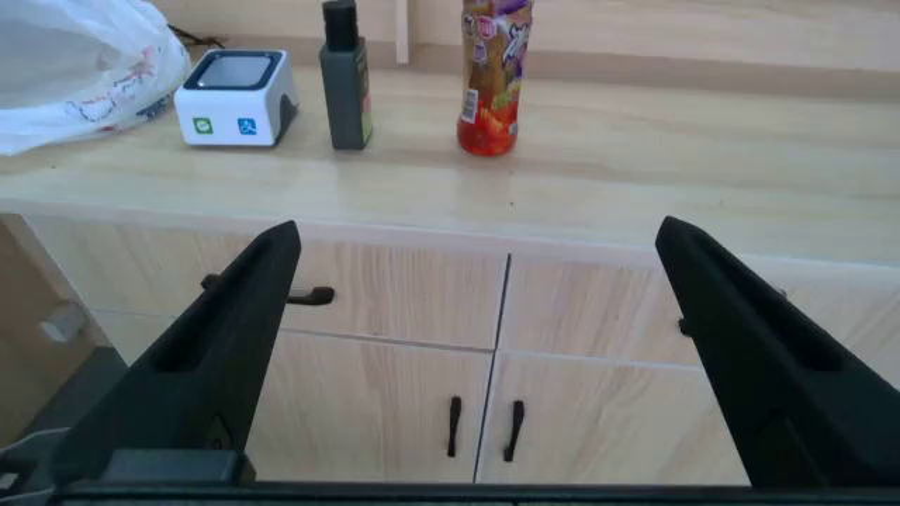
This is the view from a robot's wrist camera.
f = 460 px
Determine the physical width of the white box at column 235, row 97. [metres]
About 0.128 m
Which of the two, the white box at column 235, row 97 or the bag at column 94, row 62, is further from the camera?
The bag
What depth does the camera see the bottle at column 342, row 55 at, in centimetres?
About 42.5 cm
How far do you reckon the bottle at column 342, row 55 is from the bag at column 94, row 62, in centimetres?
About 48.4 cm
